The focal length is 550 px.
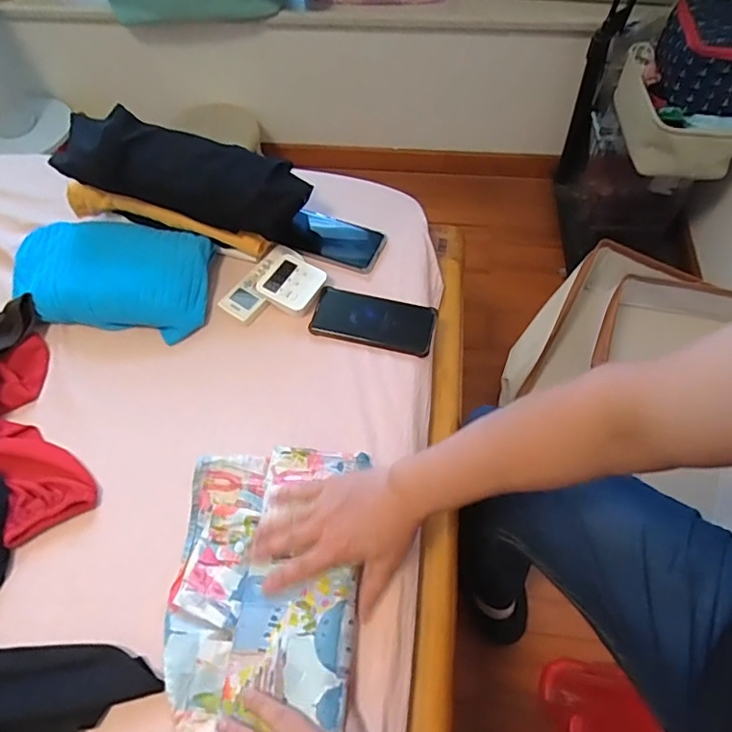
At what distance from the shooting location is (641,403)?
398 mm

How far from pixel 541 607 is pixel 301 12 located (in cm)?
138.8

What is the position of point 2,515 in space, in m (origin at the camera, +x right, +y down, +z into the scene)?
(-0.402, 0.162, 0.630)

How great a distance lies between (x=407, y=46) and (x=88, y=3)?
828 millimetres

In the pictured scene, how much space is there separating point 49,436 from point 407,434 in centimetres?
44.2

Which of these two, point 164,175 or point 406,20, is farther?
point 406,20

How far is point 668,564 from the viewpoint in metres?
0.56

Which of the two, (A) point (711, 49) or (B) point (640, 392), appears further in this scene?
(A) point (711, 49)

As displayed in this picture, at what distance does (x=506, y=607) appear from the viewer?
3.185 feet

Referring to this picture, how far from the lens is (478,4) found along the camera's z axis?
1.20 meters

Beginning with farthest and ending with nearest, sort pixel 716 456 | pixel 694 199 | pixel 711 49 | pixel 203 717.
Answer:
1. pixel 694 199
2. pixel 711 49
3. pixel 203 717
4. pixel 716 456

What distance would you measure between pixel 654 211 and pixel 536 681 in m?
1.01

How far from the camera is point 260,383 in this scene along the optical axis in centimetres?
71.4

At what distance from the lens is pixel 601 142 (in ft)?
3.95

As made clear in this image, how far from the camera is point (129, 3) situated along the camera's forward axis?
1.25 metres

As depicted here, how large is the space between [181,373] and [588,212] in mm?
1018

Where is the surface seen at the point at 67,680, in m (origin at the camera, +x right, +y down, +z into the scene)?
(-0.281, 0.294, 0.550)

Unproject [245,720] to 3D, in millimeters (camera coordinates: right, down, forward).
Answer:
(-107, 315, 521)

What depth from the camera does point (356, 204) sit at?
841 mm

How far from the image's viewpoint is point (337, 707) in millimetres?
515

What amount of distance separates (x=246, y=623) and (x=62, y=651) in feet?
0.60

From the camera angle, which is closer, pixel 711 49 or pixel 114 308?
pixel 114 308

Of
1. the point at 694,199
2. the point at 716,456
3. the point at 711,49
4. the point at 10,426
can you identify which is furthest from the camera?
the point at 694,199
